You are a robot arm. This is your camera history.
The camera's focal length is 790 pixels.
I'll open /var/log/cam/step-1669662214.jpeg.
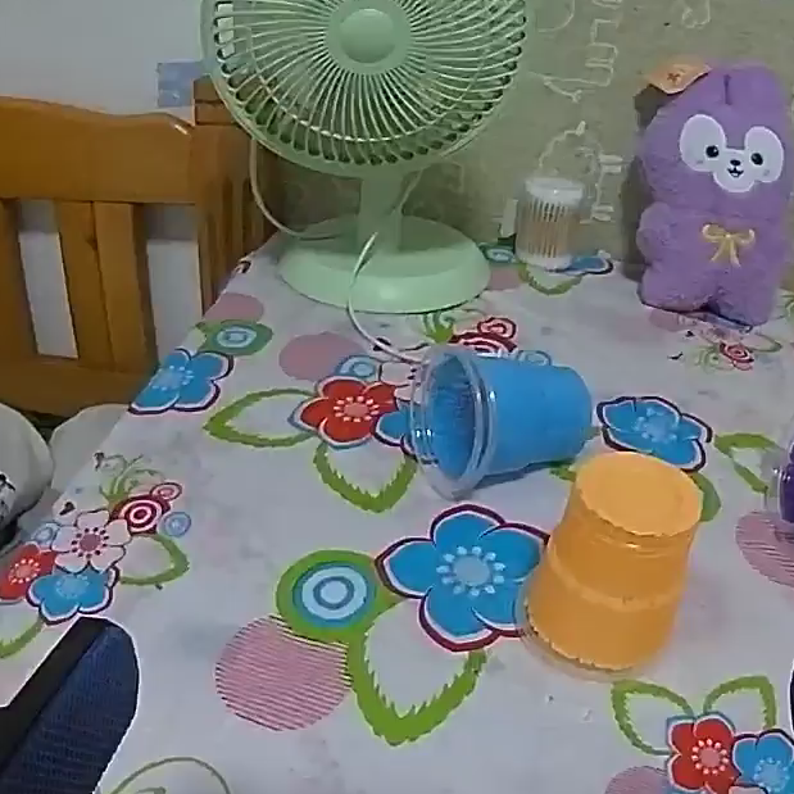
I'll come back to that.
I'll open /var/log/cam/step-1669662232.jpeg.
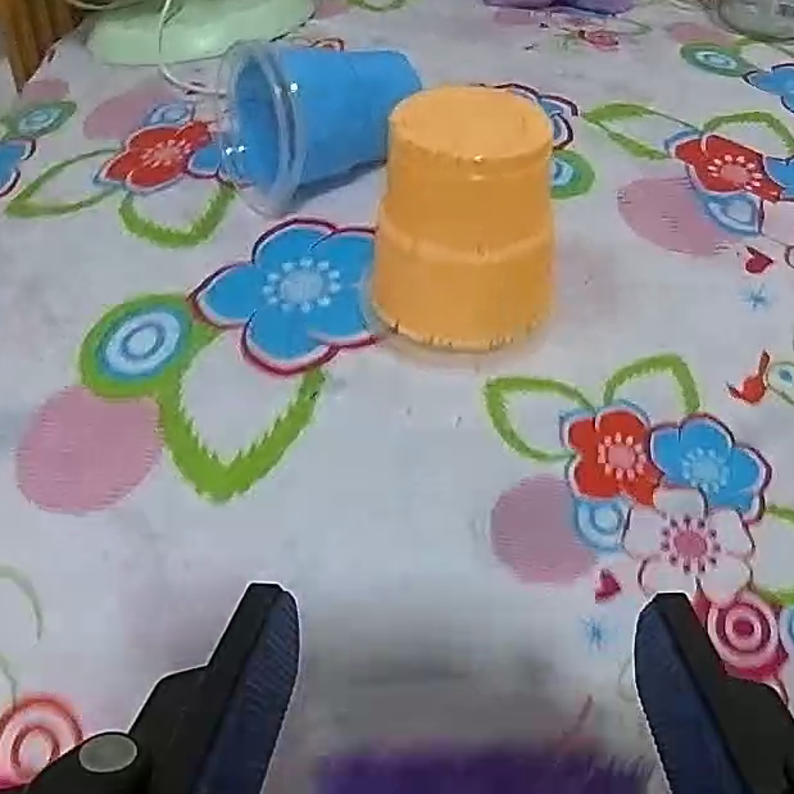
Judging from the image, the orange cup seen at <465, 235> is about four inches long.
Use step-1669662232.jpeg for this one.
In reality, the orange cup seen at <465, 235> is two inches wide.
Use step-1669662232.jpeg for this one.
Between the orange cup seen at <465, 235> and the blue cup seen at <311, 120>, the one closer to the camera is the orange cup.
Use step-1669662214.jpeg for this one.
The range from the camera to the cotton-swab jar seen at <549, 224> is twenty-seven inches.
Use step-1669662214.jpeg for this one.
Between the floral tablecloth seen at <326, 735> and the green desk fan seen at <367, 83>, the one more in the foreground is the floral tablecloth.
